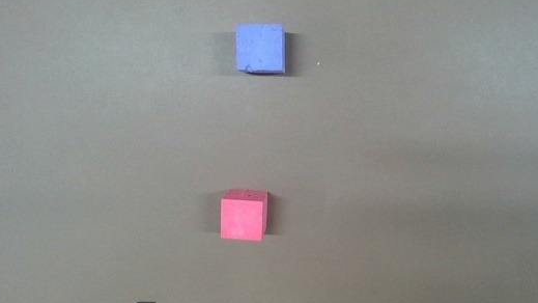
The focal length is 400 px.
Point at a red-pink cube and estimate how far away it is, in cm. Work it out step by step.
Pixel: (242, 205)
Opposite edges: (221, 213), (266, 216)
Size in pixels = sqrt((266 - 221)**2 + (216 - 213)**2) = 45 px
Real size ~ 6.4 cm
Distance from the camera = focal length * real size / size in pixels = 400 * 6.4 / 45 = 56.9 cm
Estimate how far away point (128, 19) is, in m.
0.579
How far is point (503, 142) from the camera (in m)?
0.603
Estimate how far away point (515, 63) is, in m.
0.581
